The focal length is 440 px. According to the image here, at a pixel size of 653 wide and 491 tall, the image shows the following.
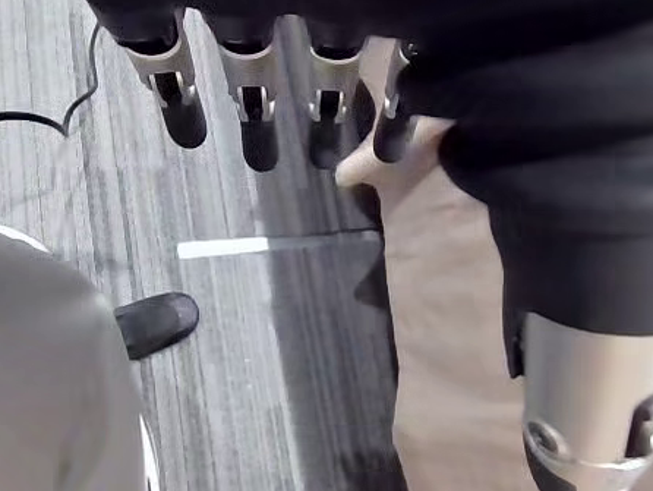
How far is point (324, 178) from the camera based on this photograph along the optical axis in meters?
0.689

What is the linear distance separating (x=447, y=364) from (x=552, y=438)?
1.287 ft

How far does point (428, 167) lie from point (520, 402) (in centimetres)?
23.6

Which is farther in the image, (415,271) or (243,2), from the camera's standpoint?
(415,271)

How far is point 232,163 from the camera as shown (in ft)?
2.121

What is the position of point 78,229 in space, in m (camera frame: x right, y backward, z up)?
(-0.307, -0.565, 0.021)

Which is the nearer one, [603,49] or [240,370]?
[603,49]

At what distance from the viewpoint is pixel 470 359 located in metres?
0.418

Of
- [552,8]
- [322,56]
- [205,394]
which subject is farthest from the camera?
[205,394]

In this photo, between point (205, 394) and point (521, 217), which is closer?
point (521, 217)

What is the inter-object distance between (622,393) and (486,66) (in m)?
0.057

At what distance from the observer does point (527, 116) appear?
2.26 inches

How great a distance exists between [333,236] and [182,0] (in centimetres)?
59.0

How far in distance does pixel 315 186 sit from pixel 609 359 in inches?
24.52

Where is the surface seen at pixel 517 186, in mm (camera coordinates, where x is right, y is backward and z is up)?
(28, -64, 9)

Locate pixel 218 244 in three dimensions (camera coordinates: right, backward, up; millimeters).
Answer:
(-147, -617, 2)

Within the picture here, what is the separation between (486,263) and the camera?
1.253ft

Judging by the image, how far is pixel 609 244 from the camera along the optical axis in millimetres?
61

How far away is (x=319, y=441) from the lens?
604 mm

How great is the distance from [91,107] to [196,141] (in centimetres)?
53.1

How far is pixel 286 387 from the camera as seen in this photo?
0.606 metres

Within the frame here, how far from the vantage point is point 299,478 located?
586 millimetres

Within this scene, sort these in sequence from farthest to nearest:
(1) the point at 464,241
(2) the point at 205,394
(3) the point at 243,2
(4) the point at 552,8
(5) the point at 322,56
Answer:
1. (2) the point at 205,394
2. (1) the point at 464,241
3. (5) the point at 322,56
4. (3) the point at 243,2
5. (4) the point at 552,8
